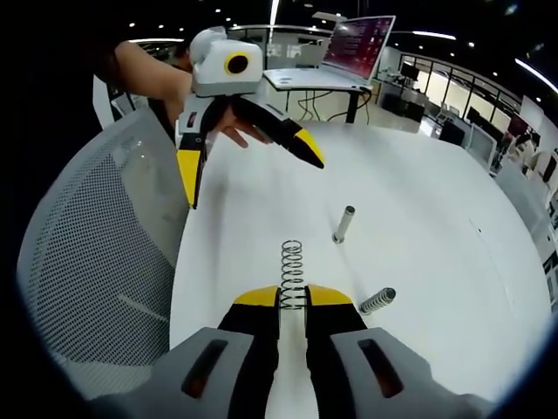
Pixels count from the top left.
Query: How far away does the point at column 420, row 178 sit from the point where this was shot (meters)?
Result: 0.357 meters
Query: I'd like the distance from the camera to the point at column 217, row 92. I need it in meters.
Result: 0.163 meters
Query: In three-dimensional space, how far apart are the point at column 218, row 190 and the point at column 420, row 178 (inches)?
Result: 17.3 inches
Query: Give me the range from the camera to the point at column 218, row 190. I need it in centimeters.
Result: 29.1 centimeters
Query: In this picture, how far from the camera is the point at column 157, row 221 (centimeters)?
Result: 20.7 centimeters
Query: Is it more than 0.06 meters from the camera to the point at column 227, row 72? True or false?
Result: true
